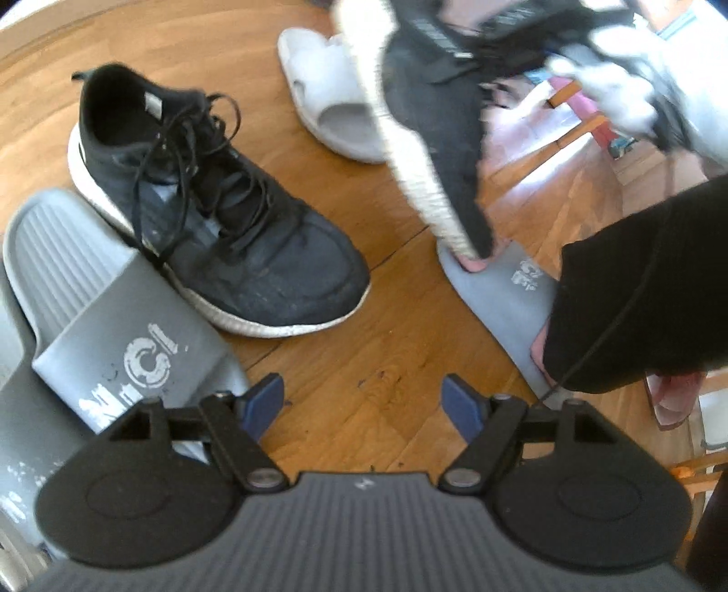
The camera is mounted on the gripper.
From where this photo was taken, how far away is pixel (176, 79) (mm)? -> about 277 mm
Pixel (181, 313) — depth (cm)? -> about 17.1 cm
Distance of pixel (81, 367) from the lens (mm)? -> about 117 mm
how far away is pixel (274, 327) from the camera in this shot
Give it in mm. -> about 208 mm
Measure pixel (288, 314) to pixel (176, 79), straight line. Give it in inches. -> about 12.3 in
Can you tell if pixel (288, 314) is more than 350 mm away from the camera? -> no
